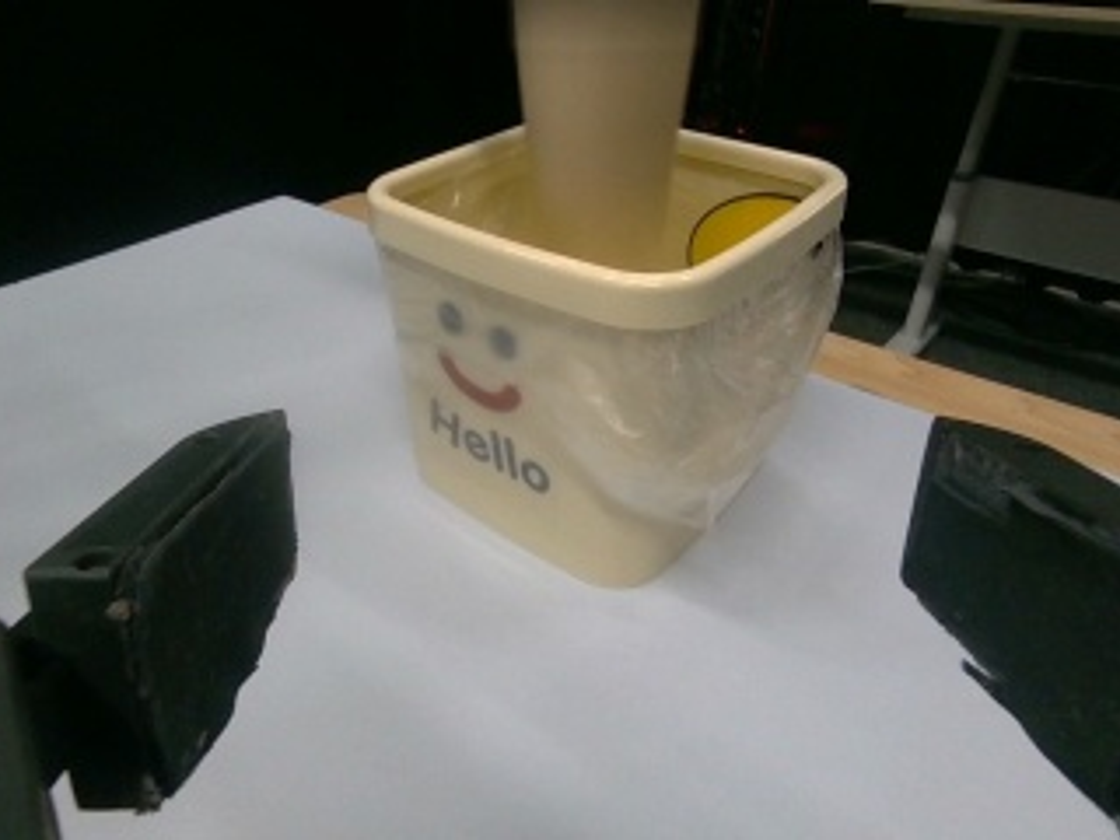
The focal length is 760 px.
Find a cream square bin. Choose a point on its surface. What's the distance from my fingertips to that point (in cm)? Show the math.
Where the fingertips would meet: pixel (583, 463), depth ≈ 11.2 cm
Cream square bin: pixel (603, 376), depth ≈ 25.9 cm
Ahead = object depth - fingertip depth = 25.9 - 11.2 = 14.7 cm
Right of the fingertips ≈ 1.8 cm
Down from the fingertips ≈ -2.1 cm
Distance = sqrt(ahead^2 + right^2 + down^2) = sqrt(14.7^2 + 1.8^2 + (-2.1)^2) = 15.0 cm
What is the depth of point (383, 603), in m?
0.32
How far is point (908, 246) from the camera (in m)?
2.09
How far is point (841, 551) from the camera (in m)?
0.35
